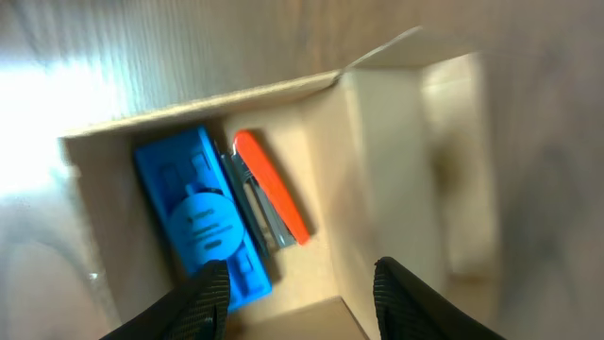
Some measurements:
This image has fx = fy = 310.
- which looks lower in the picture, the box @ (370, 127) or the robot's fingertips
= the robot's fingertips
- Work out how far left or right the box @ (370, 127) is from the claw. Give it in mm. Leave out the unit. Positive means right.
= 40
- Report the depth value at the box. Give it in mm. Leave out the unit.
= 175
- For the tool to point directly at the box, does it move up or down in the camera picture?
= up
